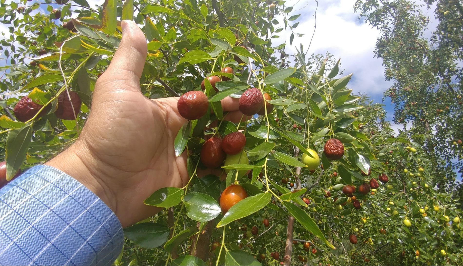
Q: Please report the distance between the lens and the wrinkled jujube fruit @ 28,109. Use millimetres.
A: It's about 242 mm away.
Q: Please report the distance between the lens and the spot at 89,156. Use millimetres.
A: It's about 250 mm away.
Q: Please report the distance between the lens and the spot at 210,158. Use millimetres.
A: It's about 240 mm away.
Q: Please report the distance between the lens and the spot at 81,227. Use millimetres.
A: It's about 223 mm away.
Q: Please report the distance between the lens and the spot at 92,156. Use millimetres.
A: It's about 250 mm away.
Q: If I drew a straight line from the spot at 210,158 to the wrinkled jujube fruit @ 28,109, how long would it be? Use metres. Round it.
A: 0.16 m
